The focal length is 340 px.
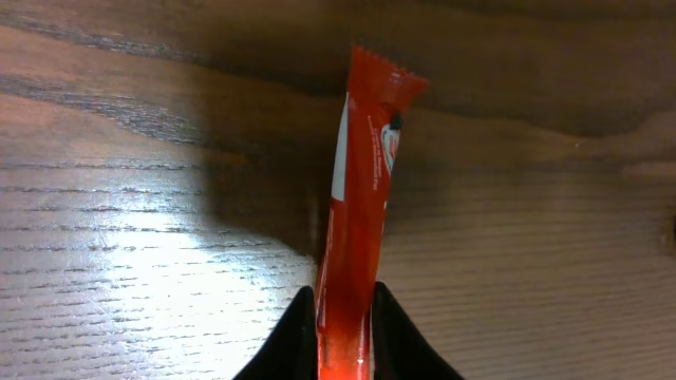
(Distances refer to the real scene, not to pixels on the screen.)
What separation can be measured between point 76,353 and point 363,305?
89mm

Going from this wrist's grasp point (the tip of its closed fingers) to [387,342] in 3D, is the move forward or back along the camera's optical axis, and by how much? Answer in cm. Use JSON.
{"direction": "back", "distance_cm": 2.9}

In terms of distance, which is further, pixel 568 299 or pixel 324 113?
pixel 568 299

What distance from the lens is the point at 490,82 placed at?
106 millimetres

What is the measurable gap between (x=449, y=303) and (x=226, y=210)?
89mm

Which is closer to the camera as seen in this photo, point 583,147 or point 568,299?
point 583,147

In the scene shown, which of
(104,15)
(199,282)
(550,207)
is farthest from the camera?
(550,207)

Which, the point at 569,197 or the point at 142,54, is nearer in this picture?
the point at 142,54

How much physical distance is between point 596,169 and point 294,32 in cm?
11.9

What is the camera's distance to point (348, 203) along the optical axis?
0.087 m

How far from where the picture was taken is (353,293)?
8.8 cm

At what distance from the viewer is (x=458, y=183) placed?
0.114 meters

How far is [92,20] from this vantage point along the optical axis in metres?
0.078

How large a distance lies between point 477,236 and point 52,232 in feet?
0.429

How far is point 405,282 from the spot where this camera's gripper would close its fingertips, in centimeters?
3.7

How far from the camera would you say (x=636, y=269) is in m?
0.148

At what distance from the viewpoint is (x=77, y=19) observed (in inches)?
3.06

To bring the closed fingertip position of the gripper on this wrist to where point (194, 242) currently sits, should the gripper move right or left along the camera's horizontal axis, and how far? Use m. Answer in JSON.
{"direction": "left", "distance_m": 0.041}

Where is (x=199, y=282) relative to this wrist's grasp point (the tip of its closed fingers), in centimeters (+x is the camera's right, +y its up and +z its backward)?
(-4.1, 0.6, -0.9)

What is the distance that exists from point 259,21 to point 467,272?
0.355 ft

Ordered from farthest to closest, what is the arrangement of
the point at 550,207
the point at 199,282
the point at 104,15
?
the point at 550,207 > the point at 199,282 > the point at 104,15

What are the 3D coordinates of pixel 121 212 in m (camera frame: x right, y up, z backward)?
(-0.058, -0.007, -0.093)

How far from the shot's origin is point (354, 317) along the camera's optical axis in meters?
0.088

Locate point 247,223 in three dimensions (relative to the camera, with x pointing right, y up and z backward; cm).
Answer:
(-2.6, -1.0, -10.2)

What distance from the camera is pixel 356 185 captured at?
86 mm

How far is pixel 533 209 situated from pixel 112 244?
139mm

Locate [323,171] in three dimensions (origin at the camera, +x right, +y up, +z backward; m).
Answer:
(-0.003, 0.005, -0.102)
